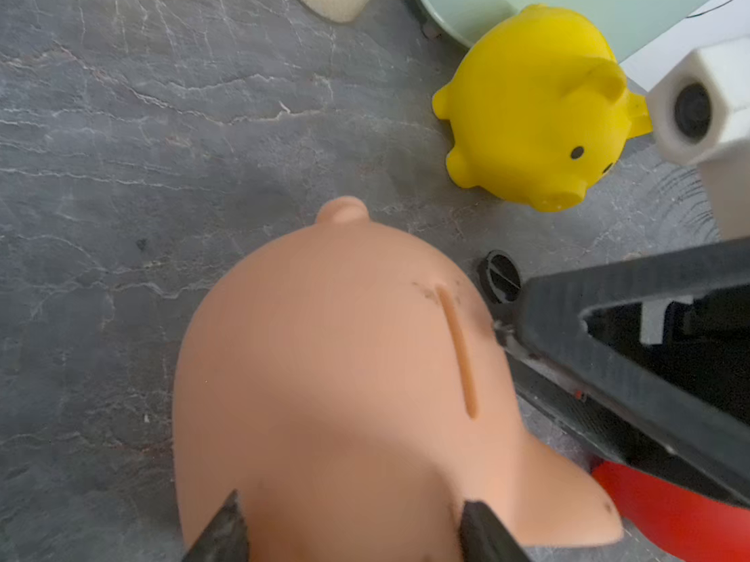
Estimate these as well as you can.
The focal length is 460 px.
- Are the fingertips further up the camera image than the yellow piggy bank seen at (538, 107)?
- Nope.
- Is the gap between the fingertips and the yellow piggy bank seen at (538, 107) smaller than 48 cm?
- Yep.
